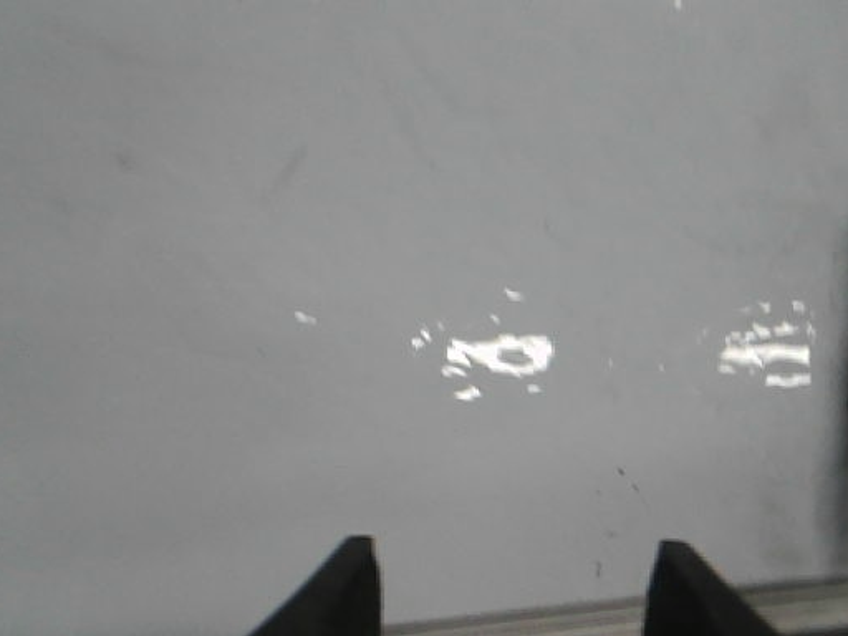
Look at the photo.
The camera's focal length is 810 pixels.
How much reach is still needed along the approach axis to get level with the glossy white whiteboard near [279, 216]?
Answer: Something like 10.4 centimetres.
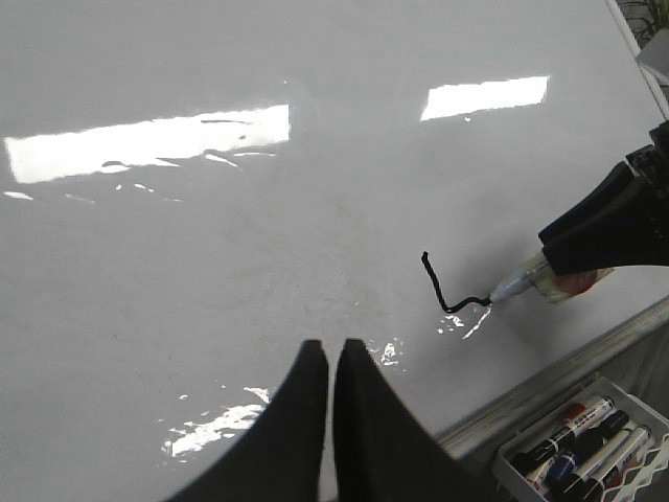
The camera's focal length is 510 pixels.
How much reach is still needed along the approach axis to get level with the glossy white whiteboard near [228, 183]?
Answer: Something like 18.5 centimetres.
